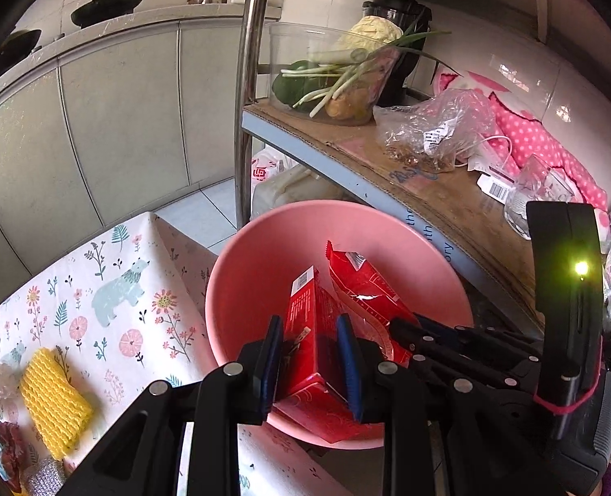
red carton box pixel ... x=309, y=309
d(pixel x=138, y=123, pixel x=492, y=333) ... 95.1 cm
cardboard-covered shelf visible ... yes
the vegetable tub camera range ... 29.6 cm
